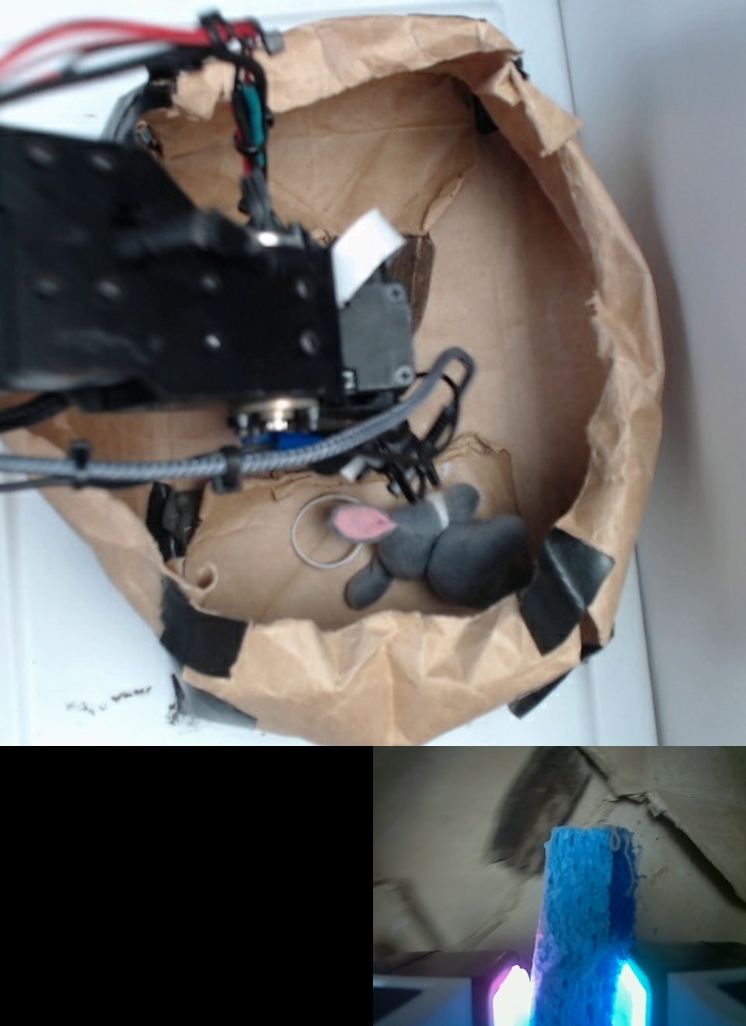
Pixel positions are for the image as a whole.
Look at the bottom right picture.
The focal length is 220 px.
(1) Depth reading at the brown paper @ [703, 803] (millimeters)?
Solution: Roughly 93 millimeters
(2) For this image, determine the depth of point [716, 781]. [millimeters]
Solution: Roughly 95 millimeters
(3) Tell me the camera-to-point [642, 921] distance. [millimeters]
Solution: Roughly 94 millimeters
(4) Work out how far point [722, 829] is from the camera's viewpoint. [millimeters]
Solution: Roughly 87 millimeters
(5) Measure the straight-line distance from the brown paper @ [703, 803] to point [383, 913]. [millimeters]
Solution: Roughly 147 millimeters
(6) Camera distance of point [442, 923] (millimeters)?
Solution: Roughly 92 millimeters
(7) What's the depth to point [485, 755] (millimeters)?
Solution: Roughly 94 millimeters
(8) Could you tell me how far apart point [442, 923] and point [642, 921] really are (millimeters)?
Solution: Roughly 86 millimeters
